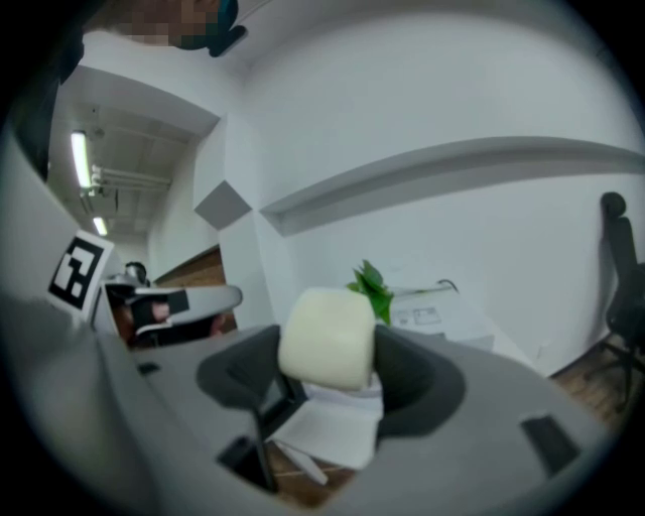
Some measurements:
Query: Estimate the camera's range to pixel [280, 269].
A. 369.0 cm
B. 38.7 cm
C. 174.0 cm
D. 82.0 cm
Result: D
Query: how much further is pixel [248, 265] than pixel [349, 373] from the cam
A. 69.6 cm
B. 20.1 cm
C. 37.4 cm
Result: A
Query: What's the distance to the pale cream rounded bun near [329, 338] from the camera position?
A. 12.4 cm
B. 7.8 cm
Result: B
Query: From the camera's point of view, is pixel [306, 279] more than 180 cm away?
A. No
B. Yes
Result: A
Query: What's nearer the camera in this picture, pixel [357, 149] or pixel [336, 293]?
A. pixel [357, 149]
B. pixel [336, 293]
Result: B
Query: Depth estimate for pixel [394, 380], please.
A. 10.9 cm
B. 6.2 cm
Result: B
